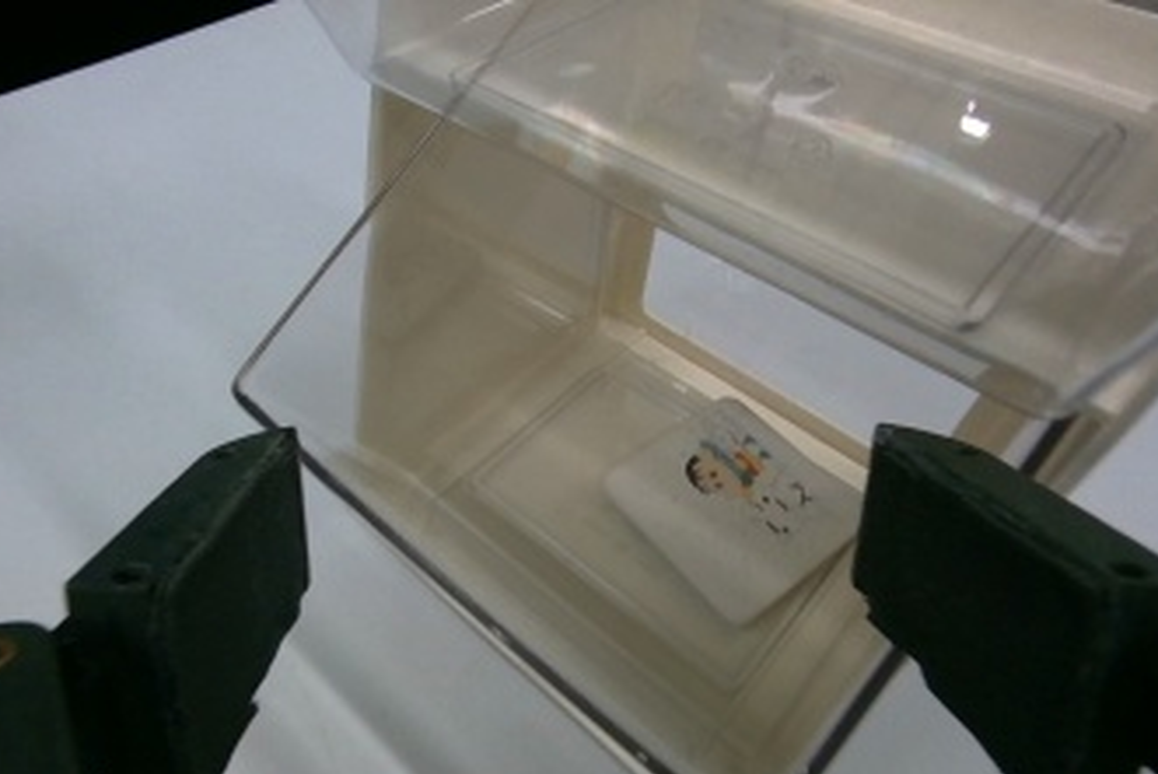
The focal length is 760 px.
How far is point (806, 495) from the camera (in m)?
0.235
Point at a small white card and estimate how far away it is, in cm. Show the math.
Location: (729, 509)
Edge pixels: (674, 436), (805, 572)
Size in the image = sqrt((805 - 674)^2 + (572 - 436)^2) = 189 px
True size: about 5.8 cm
Distance from the camera = focal length * true size / size in the image = 760 * 5.8 / 189 = 23.3 cm
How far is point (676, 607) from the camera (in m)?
0.211
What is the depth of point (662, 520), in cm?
22.9
